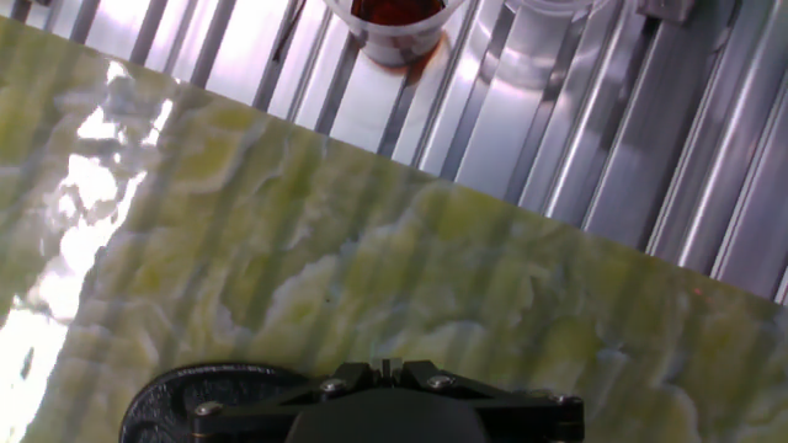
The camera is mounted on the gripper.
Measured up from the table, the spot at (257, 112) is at 0.0cm.
